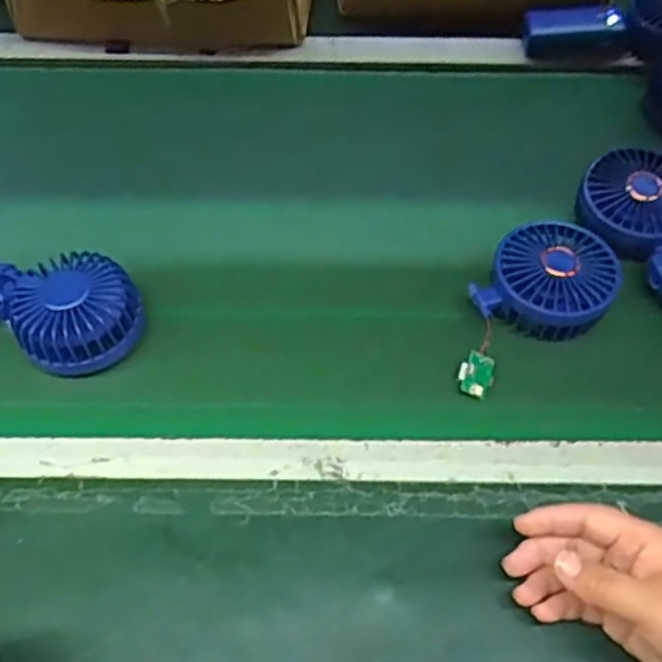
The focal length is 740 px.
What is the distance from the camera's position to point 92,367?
0.512m

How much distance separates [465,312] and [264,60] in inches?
14.02

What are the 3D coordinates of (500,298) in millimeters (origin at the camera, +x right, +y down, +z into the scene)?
(121, -23, 529)

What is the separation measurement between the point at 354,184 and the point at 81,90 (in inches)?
11.49

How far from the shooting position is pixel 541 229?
544mm

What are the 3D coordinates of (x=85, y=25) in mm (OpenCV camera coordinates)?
(-229, -284, 709)

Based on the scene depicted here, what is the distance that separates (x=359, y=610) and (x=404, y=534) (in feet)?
0.173

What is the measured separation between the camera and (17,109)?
2.486 feet

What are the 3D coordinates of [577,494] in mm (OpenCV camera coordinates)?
(155, 103, 460)

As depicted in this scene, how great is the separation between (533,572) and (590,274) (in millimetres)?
218

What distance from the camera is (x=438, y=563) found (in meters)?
0.432

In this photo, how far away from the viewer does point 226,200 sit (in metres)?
0.840

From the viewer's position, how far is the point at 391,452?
1.581ft

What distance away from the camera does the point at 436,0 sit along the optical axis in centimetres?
71.8

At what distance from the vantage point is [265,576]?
1.408 feet

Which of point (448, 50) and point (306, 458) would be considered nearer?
point (306, 458)

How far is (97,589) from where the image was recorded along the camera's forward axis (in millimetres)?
425

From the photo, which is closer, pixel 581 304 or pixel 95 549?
pixel 95 549

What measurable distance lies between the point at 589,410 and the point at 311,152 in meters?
0.414

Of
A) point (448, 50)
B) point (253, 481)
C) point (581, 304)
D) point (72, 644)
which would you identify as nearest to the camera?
point (72, 644)

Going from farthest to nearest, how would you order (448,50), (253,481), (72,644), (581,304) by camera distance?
(448,50) > (581,304) > (253,481) > (72,644)

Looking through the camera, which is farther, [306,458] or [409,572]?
[306,458]

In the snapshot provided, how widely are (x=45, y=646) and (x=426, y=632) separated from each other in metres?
0.215
